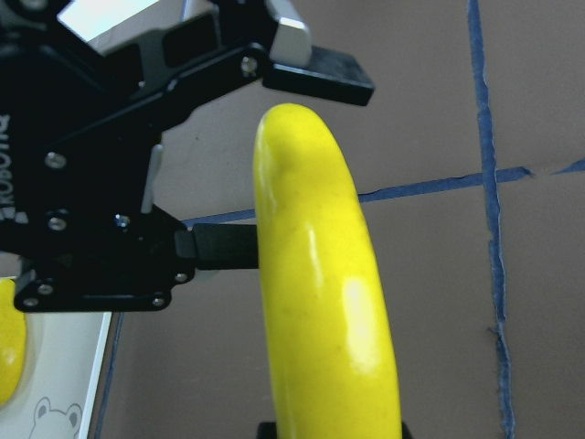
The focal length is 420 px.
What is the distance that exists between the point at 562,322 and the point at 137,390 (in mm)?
388

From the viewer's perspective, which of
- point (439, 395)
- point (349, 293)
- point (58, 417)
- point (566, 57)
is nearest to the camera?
point (349, 293)

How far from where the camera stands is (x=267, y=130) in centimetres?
14.5

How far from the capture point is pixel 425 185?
33.6 centimetres

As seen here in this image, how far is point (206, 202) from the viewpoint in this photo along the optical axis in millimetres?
471

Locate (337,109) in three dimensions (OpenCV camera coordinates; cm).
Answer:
(4.3, -10.5, 40.9)

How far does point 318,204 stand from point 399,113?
27.2cm

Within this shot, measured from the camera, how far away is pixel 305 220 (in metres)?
0.125

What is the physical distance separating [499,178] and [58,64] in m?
0.290

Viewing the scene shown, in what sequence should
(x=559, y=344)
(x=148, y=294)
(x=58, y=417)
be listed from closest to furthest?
(x=148, y=294), (x=559, y=344), (x=58, y=417)

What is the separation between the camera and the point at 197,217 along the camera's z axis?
47.0cm

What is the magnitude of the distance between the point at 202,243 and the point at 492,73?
0.917 ft

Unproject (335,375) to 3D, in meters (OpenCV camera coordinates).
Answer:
(0.011, 0.040, 0.107)

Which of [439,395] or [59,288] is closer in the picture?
[59,288]

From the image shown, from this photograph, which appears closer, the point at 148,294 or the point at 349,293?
the point at 349,293

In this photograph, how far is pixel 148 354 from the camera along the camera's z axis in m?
0.444

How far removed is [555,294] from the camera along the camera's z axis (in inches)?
10.48

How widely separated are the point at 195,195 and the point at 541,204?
0.344 m

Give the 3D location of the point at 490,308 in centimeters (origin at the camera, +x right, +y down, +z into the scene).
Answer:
(13.2, 6.1, 28.3)

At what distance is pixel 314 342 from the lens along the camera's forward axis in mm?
110

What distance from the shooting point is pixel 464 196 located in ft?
1.039

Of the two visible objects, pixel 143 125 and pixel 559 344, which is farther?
pixel 559 344

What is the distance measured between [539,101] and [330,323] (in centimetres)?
28.5
